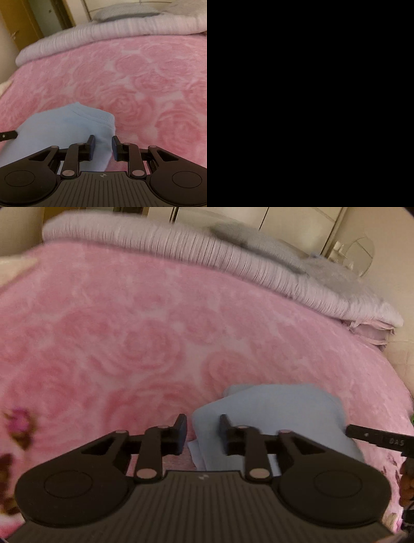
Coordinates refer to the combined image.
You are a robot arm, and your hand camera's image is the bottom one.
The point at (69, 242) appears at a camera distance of 0.511 m.
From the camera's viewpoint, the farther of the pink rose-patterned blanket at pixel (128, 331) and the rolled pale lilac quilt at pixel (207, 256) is the rolled pale lilac quilt.
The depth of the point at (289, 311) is 0.562 m.
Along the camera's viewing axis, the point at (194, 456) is 0.155 m out.
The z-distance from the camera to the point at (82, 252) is 0.459 m.
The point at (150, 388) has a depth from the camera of 0.205 m.
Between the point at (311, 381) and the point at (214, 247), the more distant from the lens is the point at (214, 247).
